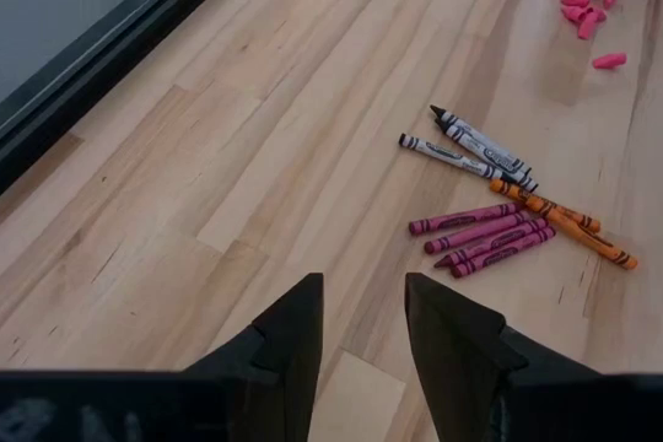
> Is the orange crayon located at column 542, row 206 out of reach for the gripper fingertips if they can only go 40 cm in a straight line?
nope
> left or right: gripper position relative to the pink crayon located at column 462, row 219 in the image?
left
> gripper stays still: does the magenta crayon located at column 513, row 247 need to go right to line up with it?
nope
